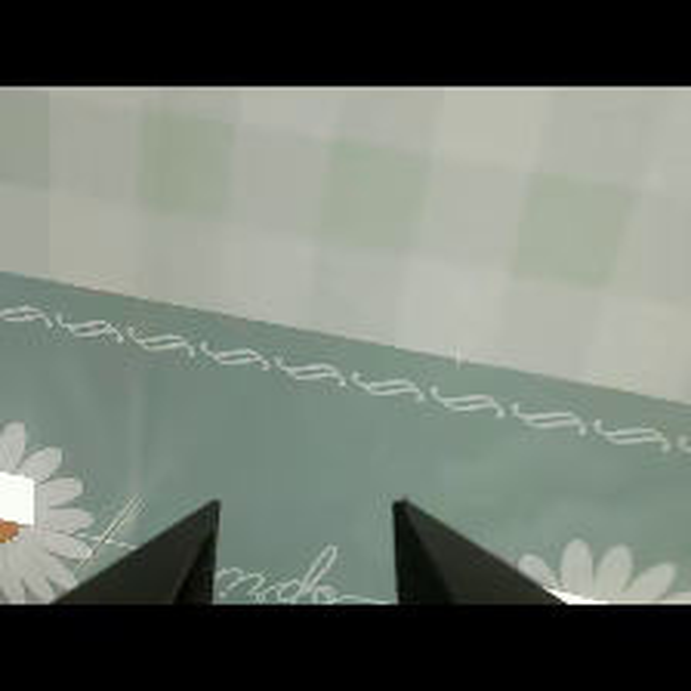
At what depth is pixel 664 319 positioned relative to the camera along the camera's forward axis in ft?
0.95

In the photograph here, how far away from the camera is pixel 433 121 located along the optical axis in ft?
0.91

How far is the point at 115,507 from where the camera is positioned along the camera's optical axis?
0.36 m

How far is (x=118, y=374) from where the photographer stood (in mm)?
336

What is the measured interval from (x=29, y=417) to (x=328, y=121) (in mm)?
202

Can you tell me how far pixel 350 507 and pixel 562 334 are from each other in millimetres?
126

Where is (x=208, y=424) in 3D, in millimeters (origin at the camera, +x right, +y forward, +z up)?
(-44, 338, -19)

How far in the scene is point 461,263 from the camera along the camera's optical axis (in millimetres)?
292

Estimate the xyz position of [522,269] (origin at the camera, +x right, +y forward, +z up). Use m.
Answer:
(0.091, 0.290, 0.047)

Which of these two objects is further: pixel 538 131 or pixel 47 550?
pixel 47 550

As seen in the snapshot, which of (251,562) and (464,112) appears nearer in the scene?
(464,112)

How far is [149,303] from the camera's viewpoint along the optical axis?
32.1 centimetres

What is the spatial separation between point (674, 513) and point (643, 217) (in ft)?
0.44

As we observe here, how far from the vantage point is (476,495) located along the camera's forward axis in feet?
1.08

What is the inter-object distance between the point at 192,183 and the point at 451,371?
13.8 centimetres

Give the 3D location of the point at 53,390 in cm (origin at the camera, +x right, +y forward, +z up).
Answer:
(-12.0, 34.5, -0.3)

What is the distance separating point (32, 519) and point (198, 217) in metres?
0.19

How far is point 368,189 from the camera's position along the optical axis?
0.29 m

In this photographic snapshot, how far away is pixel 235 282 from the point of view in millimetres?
311

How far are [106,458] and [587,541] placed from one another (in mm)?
235
